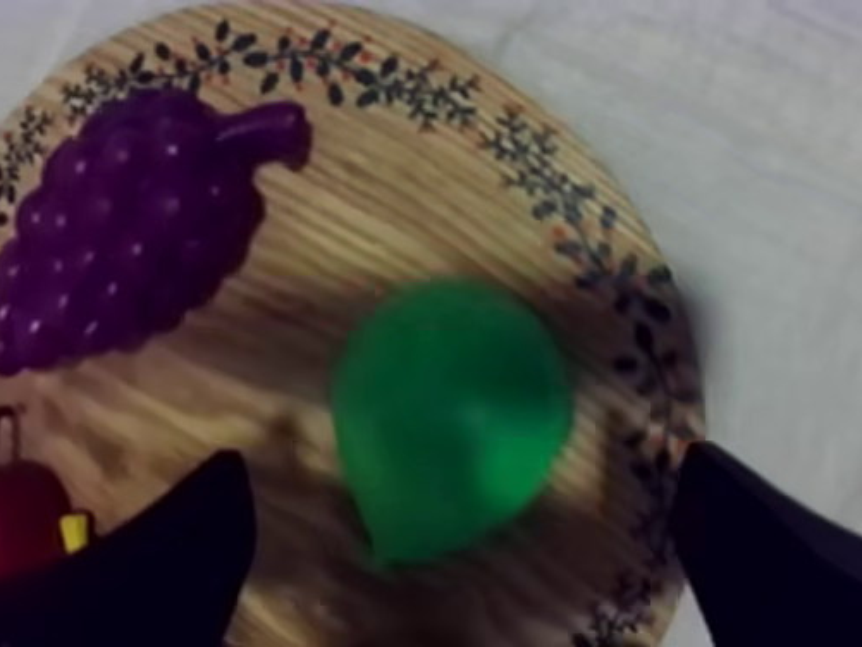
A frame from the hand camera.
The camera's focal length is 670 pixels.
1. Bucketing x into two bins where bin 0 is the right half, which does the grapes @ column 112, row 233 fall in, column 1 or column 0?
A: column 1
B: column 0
A: column 1
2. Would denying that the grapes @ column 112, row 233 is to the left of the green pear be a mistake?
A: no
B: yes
B: yes
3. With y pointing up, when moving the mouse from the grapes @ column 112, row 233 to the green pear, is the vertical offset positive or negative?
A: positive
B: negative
B: negative
